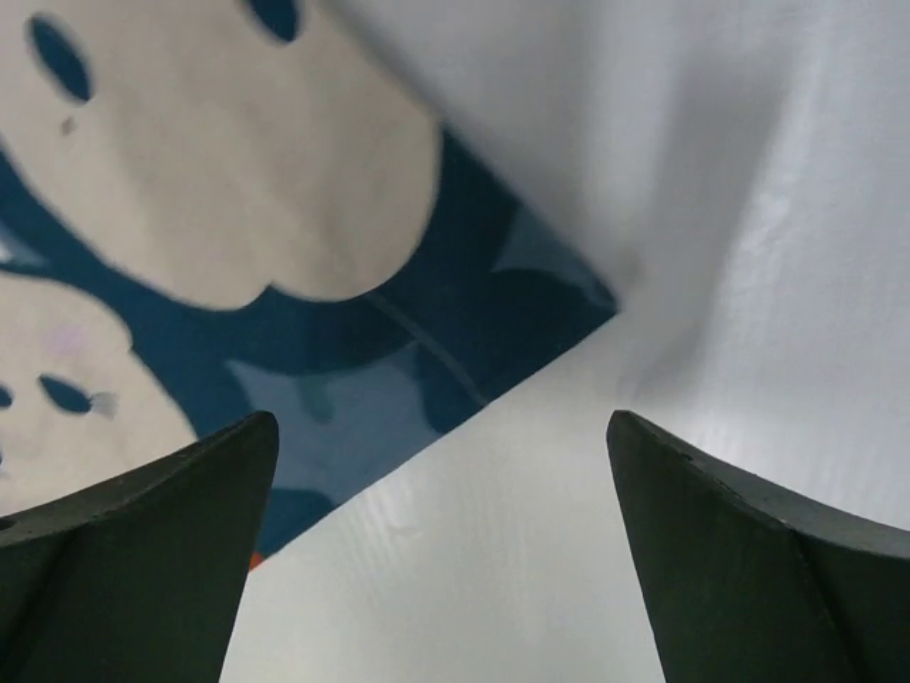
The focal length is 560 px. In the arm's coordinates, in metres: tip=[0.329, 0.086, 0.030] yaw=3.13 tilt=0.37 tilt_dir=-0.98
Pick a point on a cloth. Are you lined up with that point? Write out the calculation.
Cloth: at (427, 327)
Going straight down, the gripper lands at: (452, 389)
Error right in the picture ≈ -0.007 m
Error up in the picture ≈ 0.020 m
Picture right, in the arm's axes = (cos(yaw), sin(yaw)) = (cos(3.13), sin(3.13)) = (-1.000, 0.012)
Picture up, in the arm's axes = (-sin(yaw), cos(yaw)) = (-0.012, -1.000)
Move = error right * picture right + error up * picture up = -0.007 * (-1.000, 0.012) + 0.020 * (-0.012, -1.000) = (0.007, -0.020) m
Target = tip + move = (0.329, 0.086) + (0.007, -0.020) = (0.336, 0.066) m
Distance to move = sqrt(0.007^2 + (-0.020)^2) = 0.021 m
Lined up (within 0.02 m)? 0.021 >= 0.02, so no
